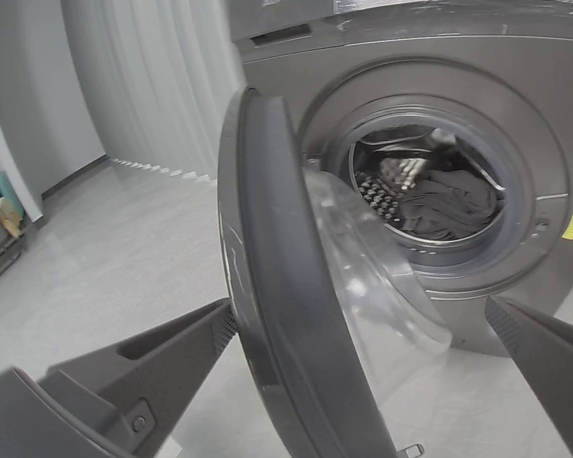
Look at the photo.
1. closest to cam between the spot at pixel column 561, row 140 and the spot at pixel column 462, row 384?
the spot at pixel column 561, row 140
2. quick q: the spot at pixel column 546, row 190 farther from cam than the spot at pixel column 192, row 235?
no
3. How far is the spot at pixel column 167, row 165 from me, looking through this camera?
2145 millimetres
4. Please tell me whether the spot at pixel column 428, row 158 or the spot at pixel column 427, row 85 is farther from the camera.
the spot at pixel column 428, row 158
